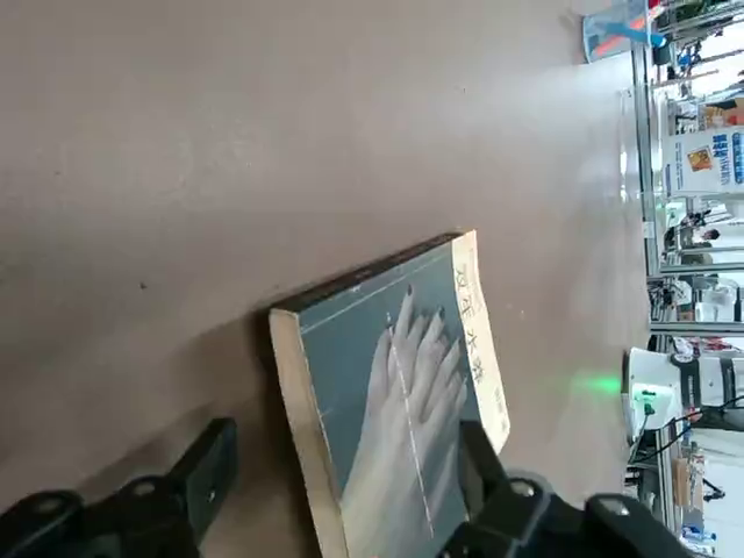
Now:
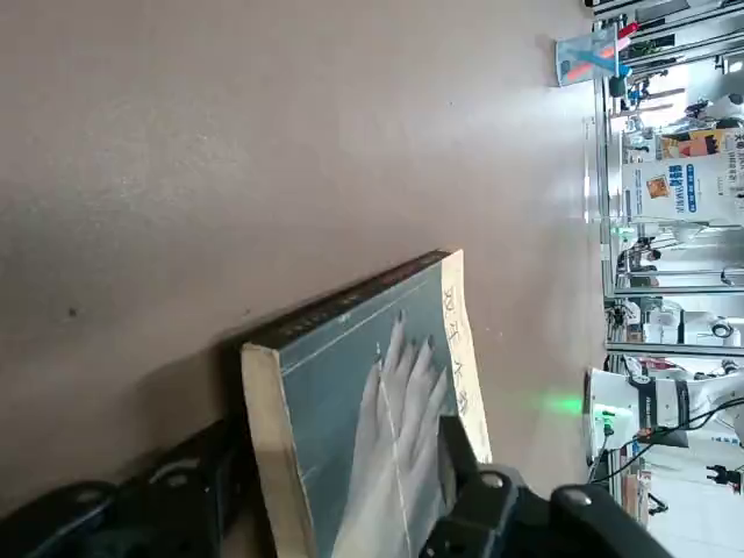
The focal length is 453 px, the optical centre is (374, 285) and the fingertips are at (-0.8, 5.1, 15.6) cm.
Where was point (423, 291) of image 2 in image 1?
[434, 267]
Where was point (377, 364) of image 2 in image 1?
[388, 330]
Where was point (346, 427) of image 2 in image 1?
[359, 381]
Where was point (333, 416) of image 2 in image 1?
[346, 371]
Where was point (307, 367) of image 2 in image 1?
[323, 329]
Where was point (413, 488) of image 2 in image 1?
[425, 442]
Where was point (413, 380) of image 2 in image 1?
[424, 346]
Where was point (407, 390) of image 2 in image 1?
[418, 354]
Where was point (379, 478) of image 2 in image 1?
[391, 427]
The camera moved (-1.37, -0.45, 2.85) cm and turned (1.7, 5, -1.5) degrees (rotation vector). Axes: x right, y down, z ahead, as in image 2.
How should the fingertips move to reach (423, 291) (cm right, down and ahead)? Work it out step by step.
Match in image 1: (434, 267)
Lens distortion: small
With the camera's turn undone = (434, 267) rotated by (-1.7, -5, 1.5) degrees = (394, 282)
Disparity in x = 394 - 423 = -29 px
Pixels from centre = 394 - 374 = 20 px
Depth = (focal length * move right - pixels from centre * move ahead) / disparity = (453 * (-1.37) - 20 * 2.85) / (-29) = (-620.61 - 57) / (-29) = -677.61 / (-29) = 23.4 cm
Right of the camera = (x - centre x) * depth / focal length = (423 - 374) * 23.4 / 453 = 2.5 cm
Down from the camera = (y - centre y) * depth / focal length = (291 - 285) * 23.4 / 453 = 0.3 cm
Offset = (right, down, depth) - fingertips = (2.5, 0.3, 23.4) - (-0.8, 5.1, 15.6) = (3.3, -4.8, 7.8) cm
Between the fingers? no
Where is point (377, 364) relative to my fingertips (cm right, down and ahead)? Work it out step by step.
Match in image 1: (388, 330)
Lens distortion: small
With the camera's turn undone = (388, 330) rotated by (-1.7, -5, 1.5) degrees = (347, 344)
Disparity in x = 347 - 377 = -30 px
Pixels from centre = 347 - 374 = -27 px
Depth = (focal length * move right - pixels from centre * move ahead) / disparity = (453 * (-1.37) - (-27) * 2.85) / (-30) = (-620.61 - (-76.95)) / (-30) = -543.66 / (-30) = 18.1 cm
Right of the camera = (x - centre x) * depth / focal length = (377 - 374) * 18.1 / 453 = 0.1 cm
Down from the camera = (y - centre y) * depth / focal length = (364 - 285) * 18.1 / 453 = 3.2 cm
Offset = (right, down, depth) - fingertips = (0.1, 3.2, 18.1) - (-0.8, 5.1, 15.6) = (0.9, -1.9, 2.5) cm
Between the fingers? no
